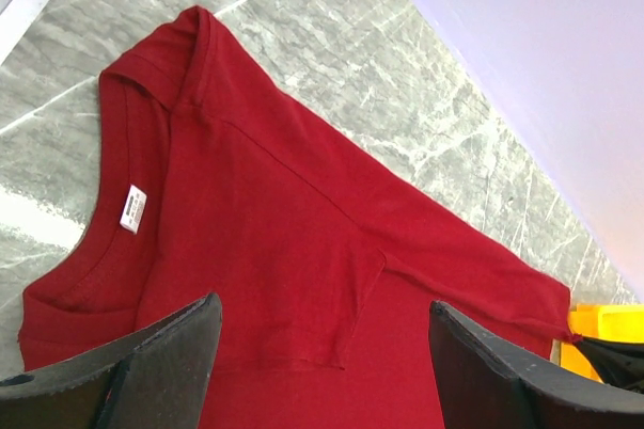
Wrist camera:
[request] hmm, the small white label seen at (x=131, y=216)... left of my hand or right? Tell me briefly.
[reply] Left for the small white label seen at (x=131, y=216).
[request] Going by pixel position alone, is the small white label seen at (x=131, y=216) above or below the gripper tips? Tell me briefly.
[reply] In the image, the small white label seen at (x=131, y=216) is above the gripper tips.
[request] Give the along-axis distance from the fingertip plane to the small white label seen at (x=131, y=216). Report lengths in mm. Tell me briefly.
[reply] 105 mm or so.
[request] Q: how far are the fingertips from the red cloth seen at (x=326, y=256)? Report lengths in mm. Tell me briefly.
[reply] Close to 217 mm.
